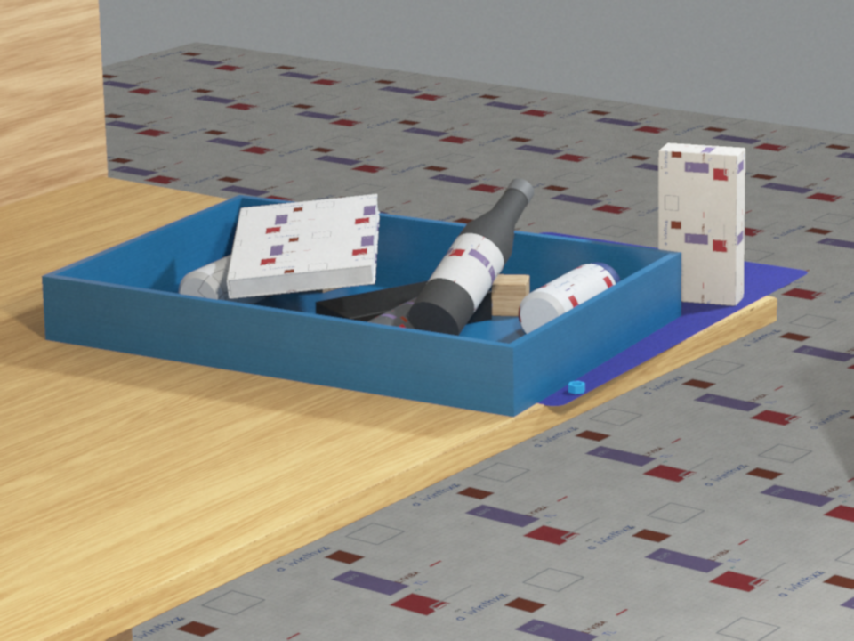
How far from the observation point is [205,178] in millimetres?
7857

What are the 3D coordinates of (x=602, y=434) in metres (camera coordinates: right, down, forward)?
(0.346, 0.224, 5.820)

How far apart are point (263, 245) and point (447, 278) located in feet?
0.931

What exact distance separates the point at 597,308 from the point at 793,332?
10.901 ft

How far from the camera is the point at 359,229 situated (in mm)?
3386

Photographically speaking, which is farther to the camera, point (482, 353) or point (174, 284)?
point (174, 284)

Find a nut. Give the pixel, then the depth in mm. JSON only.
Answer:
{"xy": [576, 387], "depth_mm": 3100}

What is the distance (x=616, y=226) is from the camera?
7306 mm

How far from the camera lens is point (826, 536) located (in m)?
5.265

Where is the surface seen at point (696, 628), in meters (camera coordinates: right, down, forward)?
(0.446, 0.509, 4.876)

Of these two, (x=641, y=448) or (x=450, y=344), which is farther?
(x=641, y=448)

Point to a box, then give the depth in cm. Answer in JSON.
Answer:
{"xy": [704, 219], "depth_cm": 337.8}

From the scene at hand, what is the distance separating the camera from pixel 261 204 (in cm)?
360.6

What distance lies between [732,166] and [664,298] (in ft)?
0.570

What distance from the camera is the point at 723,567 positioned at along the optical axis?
5133mm

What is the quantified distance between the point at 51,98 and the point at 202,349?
83.8 cm

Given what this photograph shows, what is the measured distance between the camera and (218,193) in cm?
770.0

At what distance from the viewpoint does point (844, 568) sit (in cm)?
511.8

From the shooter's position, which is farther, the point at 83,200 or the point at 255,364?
the point at 83,200
